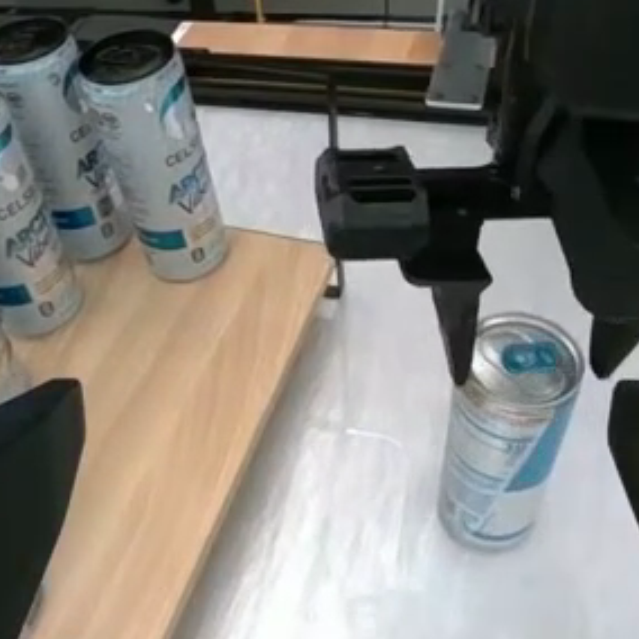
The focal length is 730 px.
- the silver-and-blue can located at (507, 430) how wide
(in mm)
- 48 mm
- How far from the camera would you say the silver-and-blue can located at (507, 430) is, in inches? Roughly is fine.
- 12 in
